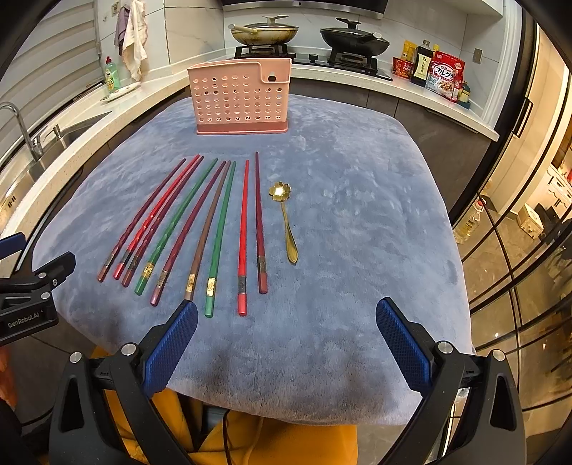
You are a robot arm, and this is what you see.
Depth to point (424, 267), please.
roughly 23.4 cm
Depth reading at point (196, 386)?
roughly 15.3 cm
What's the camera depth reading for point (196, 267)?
roughly 21.9 cm
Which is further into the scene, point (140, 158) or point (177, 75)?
point (177, 75)
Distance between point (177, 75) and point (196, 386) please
roughly 102.0 cm
